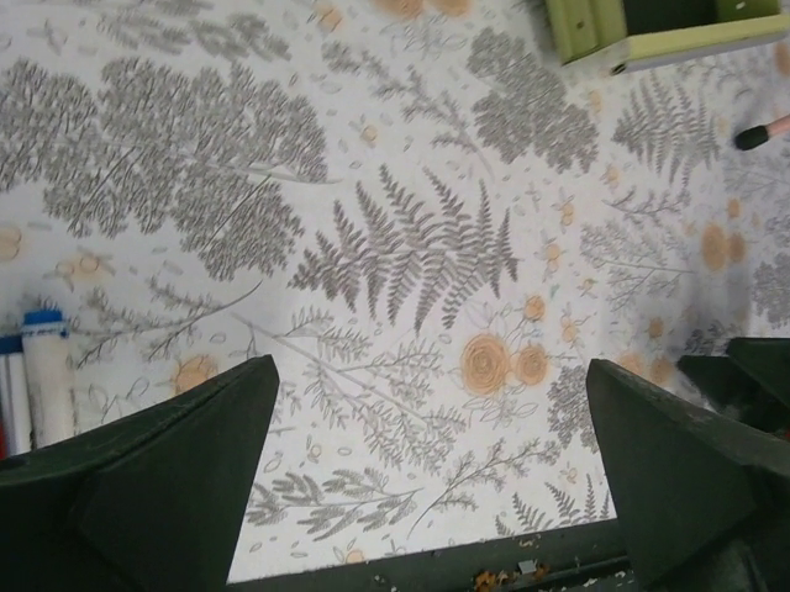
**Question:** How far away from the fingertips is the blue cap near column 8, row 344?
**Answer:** Estimated at 177 mm.

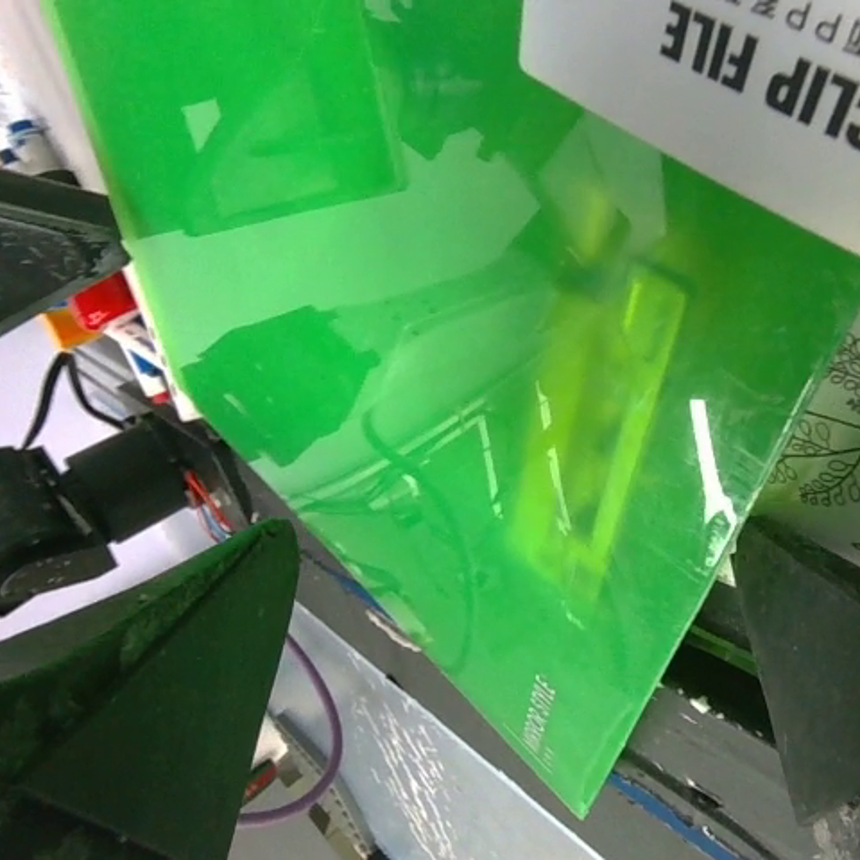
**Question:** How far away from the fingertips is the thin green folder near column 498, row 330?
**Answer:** Estimated at 39 mm.

